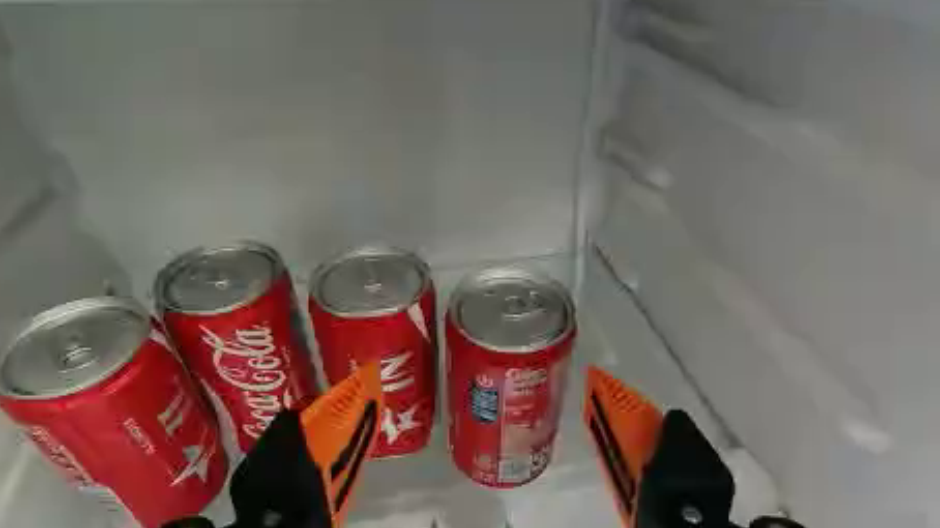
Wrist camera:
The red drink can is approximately 0.052 m in width.
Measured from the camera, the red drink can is 0.202 m away.
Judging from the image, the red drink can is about 0.107 m long.
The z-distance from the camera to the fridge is 0.341 m.
